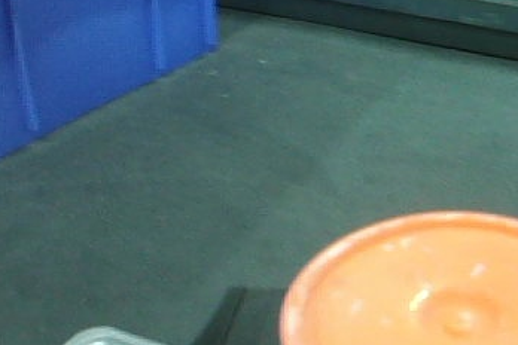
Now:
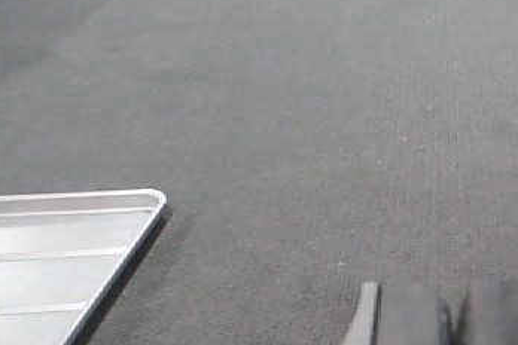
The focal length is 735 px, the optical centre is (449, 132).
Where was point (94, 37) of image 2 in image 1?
[357, 156]
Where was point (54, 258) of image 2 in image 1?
out of view
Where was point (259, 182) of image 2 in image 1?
out of view
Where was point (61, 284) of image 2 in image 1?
out of view
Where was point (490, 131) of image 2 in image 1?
out of view
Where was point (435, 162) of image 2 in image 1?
out of view
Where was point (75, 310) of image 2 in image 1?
out of view
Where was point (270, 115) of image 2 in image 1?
hidden
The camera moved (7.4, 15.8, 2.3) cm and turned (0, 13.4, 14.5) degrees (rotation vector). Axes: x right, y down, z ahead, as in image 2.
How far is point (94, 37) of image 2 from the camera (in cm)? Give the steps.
Same point in image 1: (357, 156)
Lens distortion: small
With the camera's turn undone = (357, 156) rotated by (0, -13.4, -14.5) degrees = (185, 204)
Disparity in y = 204 - 37 = 167 px
Pixels from centre = 204 - 132 = 72 px
Depth = (focal length * move down - pixels from centre * move ahead) / disparity = (735 * 15.8 - 72 * 2.3) / 167 = (11613 - 165.6) / 167 = 11447.4 / 167 = 68.5 cm
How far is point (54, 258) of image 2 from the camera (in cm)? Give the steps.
Same point in image 1: out of view, so can't triangulate
Estimated depth ≈ 36.6 cm
